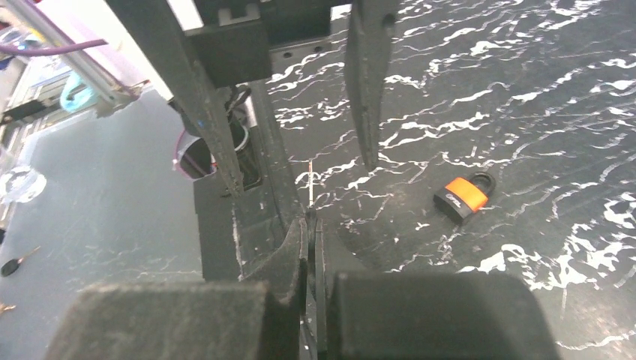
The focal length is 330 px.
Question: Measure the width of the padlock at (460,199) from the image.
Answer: Best guess: 44mm.

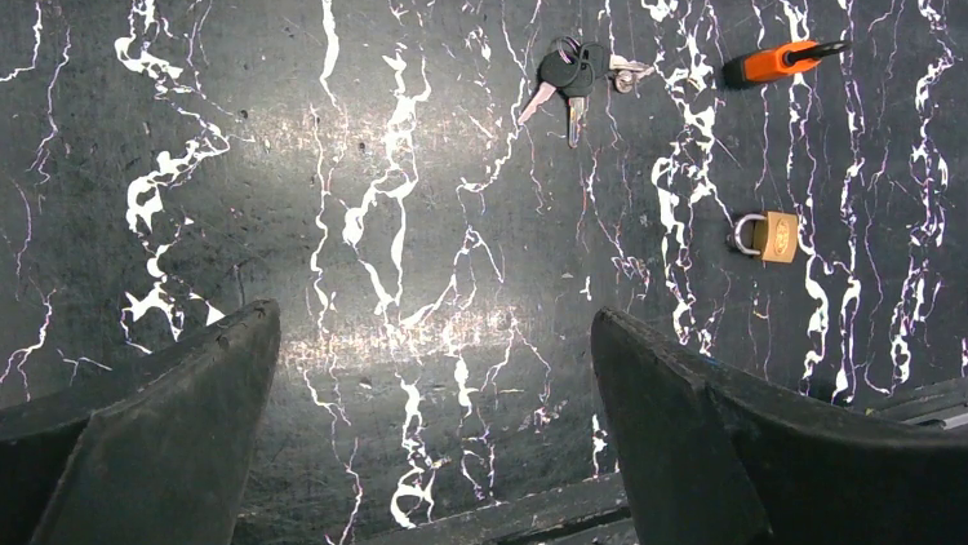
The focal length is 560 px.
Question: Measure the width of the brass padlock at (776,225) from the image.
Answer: Best guess: 48mm.

